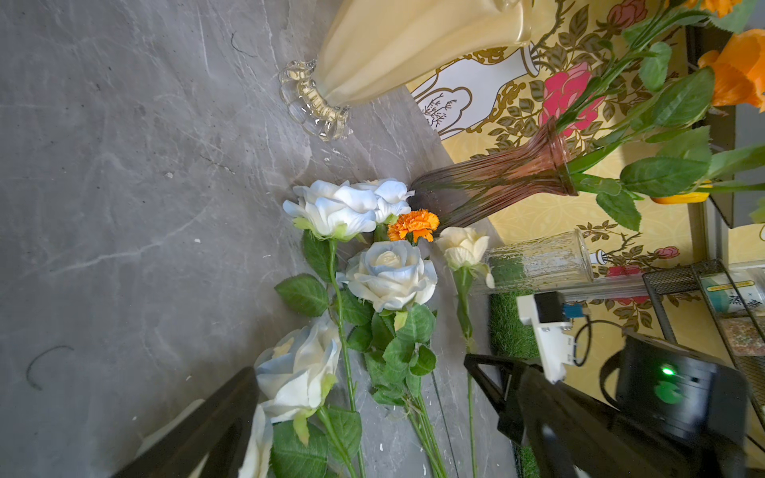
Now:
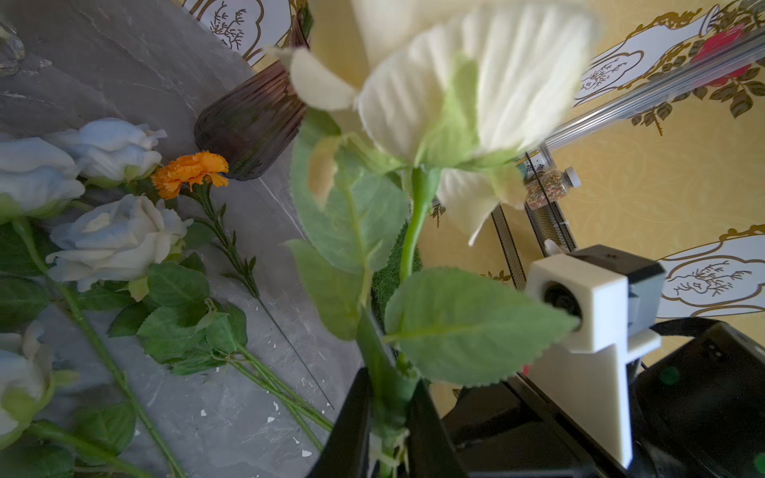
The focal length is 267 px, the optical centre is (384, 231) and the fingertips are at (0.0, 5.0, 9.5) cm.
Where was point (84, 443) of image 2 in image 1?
[335, 437]
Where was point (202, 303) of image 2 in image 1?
[414, 345]
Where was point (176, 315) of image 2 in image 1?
[400, 349]
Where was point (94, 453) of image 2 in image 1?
[339, 449]
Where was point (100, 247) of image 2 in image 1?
[395, 280]
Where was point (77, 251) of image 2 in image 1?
[376, 278]
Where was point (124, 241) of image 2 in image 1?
[409, 281]
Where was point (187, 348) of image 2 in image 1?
[396, 381]
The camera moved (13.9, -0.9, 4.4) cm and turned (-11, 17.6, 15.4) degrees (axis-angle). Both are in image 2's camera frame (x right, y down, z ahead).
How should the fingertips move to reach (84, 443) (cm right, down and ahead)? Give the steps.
Same point in image 1: (335, 437)
Lens distortion: small
Corrected for the turn = (335, 437) rotated by (11, -17.6, -15.4) degrees = (305, 392)
Parallax in x = 305 - 84 = 221 px
Pixels from centre = 305 - 384 = -79 px
Depth = (focal length * move right - pixels from centre * move ahead) / parallax = (267 * 13.9 - (-79) * 4.4) / 221 = (3711.3 - (-347.6)) / 221 = 4058.9 / 221 = 18.4 cm
Right of the camera ~ -20.7 cm
Down from the camera ~ 13.7 cm
From the fingertips = (right, down, depth) - fingertips = (-20.7, 13.7, 18.4) - (0.0, 5.0, 9.5) = (-20.7, 8.7, 8.9) cm
Would closing now pinch that exact spot? no
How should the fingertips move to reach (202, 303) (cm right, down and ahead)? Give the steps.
Same point in image 1: (414, 345)
Lens distortion: small
Corrected for the turn = (414, 345) rotated by (11, -17.6, -15.4) degrees = (354, 288)
Parallax in x = 354 - 202 = 152 px
Pixels from centre = 354 - 384 = -30 px
Depth = (focal length * move right - pixels from centre * move ahead) / parallax = (267 * 13.9 - (-30) * 4.4) / 152 = (3711.3 - (-132)) / 152 = 3843.3 / 152 = 25.3 cm
Right of the camera ~ -17.3 cm
Down from the camera ~ 6.4 cm
From the fingertips = (right, down, depth) - fingertips = (-17.3, 6.4, 25.3) - (0.0, 5.0, 9.5) = (-17.3, 1.4, 15.8) cm
Would closing now pinch that exact spot? no
